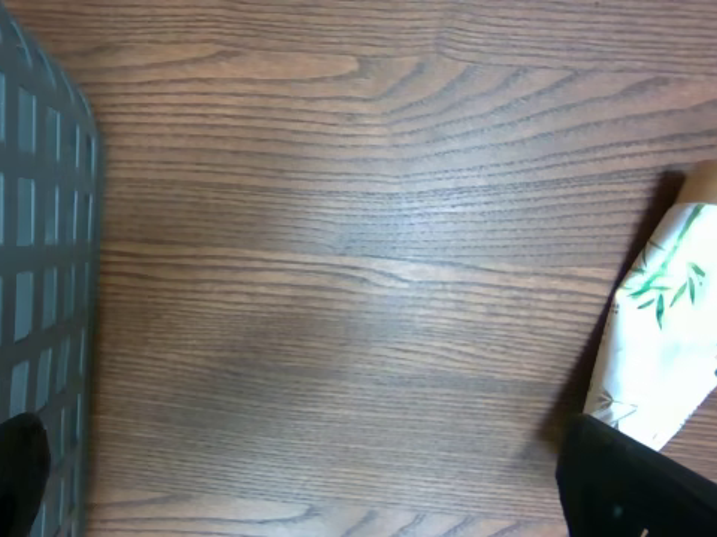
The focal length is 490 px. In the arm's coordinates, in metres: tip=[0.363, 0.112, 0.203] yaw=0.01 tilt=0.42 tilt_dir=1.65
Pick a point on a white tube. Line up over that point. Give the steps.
White tube: at (687, 297)
Going straight down, the gripper lands at: (302, 312)
Gap right in the picture ≈ 0.215 m
Gap up in the picture ≈ 0.016 m
Picture right, in the arm's axes = (cos(yaw), sin(yaw)) = (cos(0.01), sin(0.01)) = (1.000, 0.010)
Picture up, in the arm's axes = (-sin(yaw), cos(yaw)) = (-0.010, 1.000)
Move = gap right × picture right + gap up × picture up = 0.215 × (1.000, 0.010) + 0.016 × (-0.010, 1.000) = (0.215, 0.018) m
New position = tip + move = (0.363, 0.112) + (0.215, 0.018) = (0.578, 0.130) m
Distance to move = √(0.215² + 0.018²) = 0.216 m
Already lined up (within 0.02 m)? 0.216 ≥ 0.02, so no
